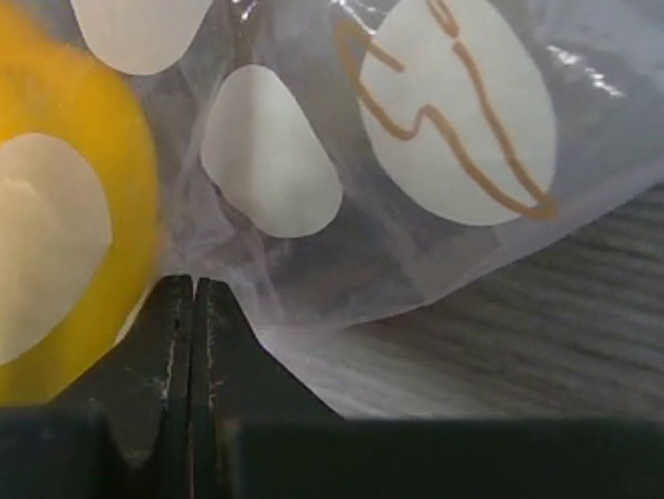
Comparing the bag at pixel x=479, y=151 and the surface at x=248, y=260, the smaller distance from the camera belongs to the bag at pixel x=479, y=151.
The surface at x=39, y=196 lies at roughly 98 millimetres from the camera.
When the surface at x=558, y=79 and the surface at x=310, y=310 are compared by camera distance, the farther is the surface at x=310, y=310.
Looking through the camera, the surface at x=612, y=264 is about 113 millimetres away.
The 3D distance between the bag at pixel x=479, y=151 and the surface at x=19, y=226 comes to 63 millimetres.
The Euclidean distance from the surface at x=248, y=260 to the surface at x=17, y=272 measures 51 millimetres.
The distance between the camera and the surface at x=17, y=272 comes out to 96 millimetres.
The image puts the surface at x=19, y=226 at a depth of 96 millimetres.
